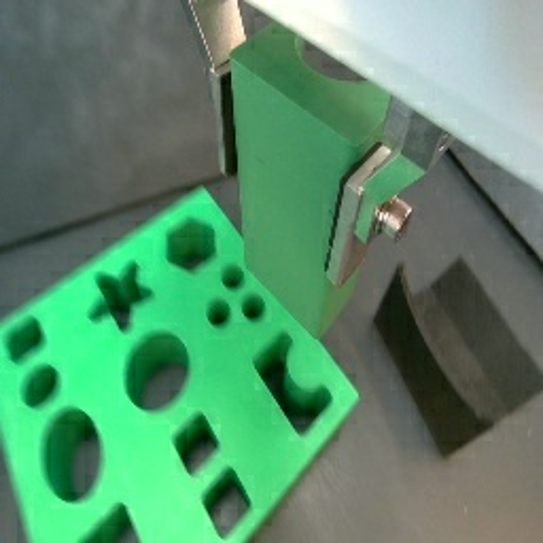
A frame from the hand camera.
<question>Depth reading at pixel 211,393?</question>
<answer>26.6 cm.</answer>
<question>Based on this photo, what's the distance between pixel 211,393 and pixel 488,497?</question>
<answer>25.2 cm.</answer>
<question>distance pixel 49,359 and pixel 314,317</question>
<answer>22.5 cm.</answer>
